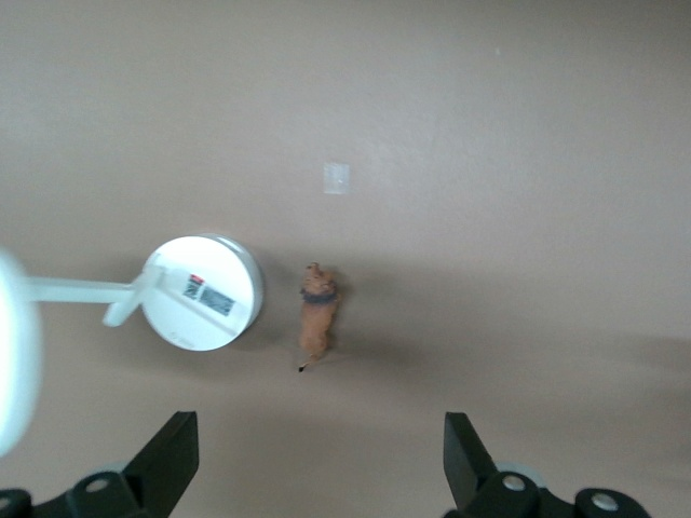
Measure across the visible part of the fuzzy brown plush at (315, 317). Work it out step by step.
Physical span ≈ 2.9 cm
Edges: (302, 317), (333, 317)
Span in the image = 333 - 302 = 31 px
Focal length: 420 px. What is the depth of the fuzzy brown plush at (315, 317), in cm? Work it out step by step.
Depth = focal length × physical span / span in the image = 420 × 2.9 / 31 = 39.3 cm
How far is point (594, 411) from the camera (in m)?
0.434
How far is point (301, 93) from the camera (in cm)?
41.3
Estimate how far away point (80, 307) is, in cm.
46.8
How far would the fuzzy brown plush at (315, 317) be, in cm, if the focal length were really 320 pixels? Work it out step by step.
Depth = focal length × physical span / span in the image = 320 × 2.9 / 31 = 29.9 cm
